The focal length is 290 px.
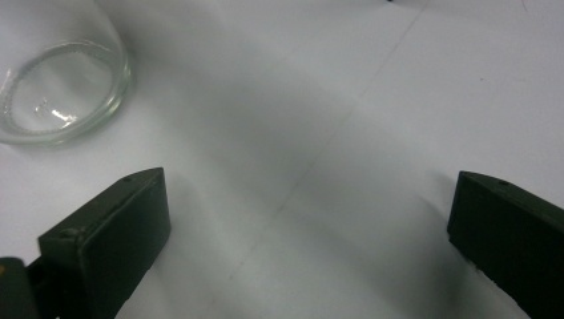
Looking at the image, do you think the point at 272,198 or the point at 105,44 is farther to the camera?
the point at 105,44

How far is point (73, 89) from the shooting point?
4.73 inches

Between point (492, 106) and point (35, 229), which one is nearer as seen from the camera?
point (35, 229)

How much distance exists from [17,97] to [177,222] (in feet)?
0.29

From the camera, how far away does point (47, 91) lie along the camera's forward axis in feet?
0.39

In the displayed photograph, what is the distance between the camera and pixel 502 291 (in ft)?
0.28

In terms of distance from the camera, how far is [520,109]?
0.12m

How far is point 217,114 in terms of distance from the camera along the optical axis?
0.12 metres

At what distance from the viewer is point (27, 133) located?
111 millimetres

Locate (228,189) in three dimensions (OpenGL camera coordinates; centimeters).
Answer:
(-1.9, -1.1, -10.3)

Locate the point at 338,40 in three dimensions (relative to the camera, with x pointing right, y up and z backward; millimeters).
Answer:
(26, 55, -134)

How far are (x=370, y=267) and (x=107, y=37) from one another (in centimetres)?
14.8

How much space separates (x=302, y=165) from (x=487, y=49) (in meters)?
0.11

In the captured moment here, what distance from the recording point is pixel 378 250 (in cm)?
9.4

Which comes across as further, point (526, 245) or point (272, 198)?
point (272, 198)

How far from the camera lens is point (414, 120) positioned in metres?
0.12

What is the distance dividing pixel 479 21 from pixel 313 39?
0.08 m
